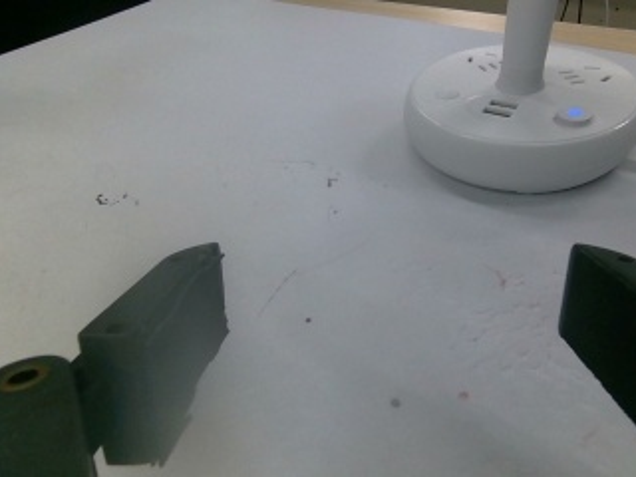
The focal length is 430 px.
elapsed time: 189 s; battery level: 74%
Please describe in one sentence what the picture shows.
The picture shows a pale, marked tabletop with two dark gripper fingers in the foreground and a round white base with a post and a lit blue button at the upper right.
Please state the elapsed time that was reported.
The elapsed time was 189 s.
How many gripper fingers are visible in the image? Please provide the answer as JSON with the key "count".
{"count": 2}
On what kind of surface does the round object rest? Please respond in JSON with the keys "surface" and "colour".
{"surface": "tabletop", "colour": "white"}
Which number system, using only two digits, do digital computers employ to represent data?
The binary system
Work out how far the blue light at 573,114 is from the camera's viewpoint.
~7.2 inches
